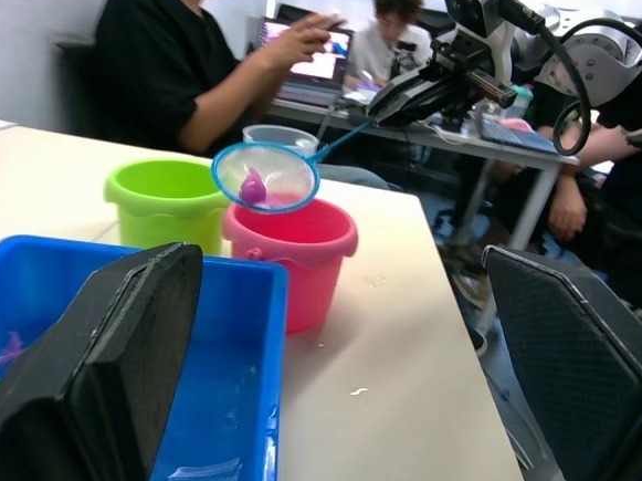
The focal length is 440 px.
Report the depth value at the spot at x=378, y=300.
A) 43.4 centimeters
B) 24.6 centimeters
A)
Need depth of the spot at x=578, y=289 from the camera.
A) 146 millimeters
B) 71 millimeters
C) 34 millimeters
B)
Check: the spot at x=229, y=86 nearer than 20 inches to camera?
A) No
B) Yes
A)
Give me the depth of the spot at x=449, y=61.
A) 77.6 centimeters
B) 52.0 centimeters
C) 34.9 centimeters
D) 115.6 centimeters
C)
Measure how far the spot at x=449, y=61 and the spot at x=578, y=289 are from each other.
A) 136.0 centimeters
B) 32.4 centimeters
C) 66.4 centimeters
B)
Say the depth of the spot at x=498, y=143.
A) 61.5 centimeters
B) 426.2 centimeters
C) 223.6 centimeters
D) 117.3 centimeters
D)
